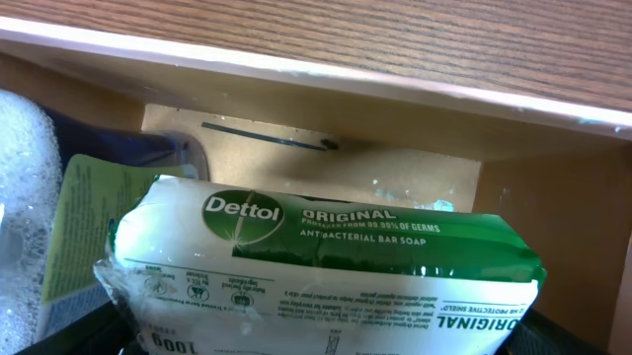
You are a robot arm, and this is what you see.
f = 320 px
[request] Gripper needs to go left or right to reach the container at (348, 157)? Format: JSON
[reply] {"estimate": "right"}
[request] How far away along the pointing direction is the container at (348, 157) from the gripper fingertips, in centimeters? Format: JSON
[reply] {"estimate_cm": 8.5}
